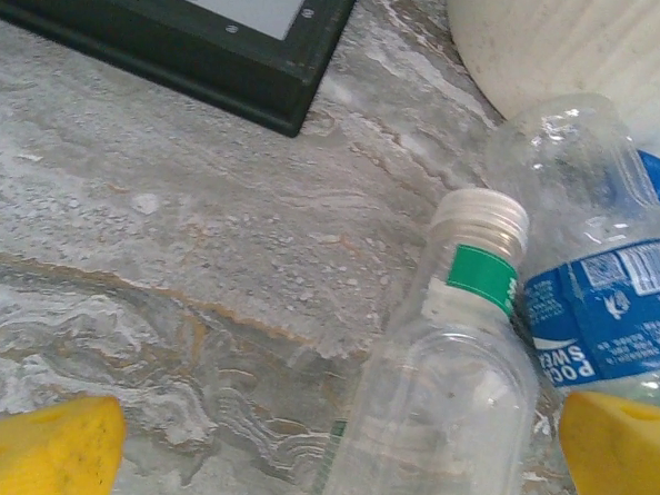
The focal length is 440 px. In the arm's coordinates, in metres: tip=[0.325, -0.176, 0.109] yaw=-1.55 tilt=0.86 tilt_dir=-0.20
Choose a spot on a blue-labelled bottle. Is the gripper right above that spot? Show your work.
Blue-labelled bottle: at (600, 310)
Where the gripper would land: (284, 424)
Offset right in the picture ≈ 0.110 m
Offset up in the picture ≈ 0.039 m
Picture right, in the arm's axes = (cos(yaw), sin(yaw)) = (cos(-1.55), sin(-1.55)) = (0.021, -1.000)
Picture up, in the arm's axes = (-sin(yaw), cos(yaw)) = (1.000, 0.021)
Move = offset right × picture right + offset up × picture up = 0.110 × (0.021, -1.000) + 0.039 × (1.000, 0.021) = (0.041, -0.109) m
Target = tip + move = (0.325, -0.176) + (0.041, -0.109) = (0.366, -0.285) m
Distance to move = √(0.041² + (-0.109)²) = 0.116 m
Lined up (within 0.02 m)? 0.116 ≥ 0.02, so no
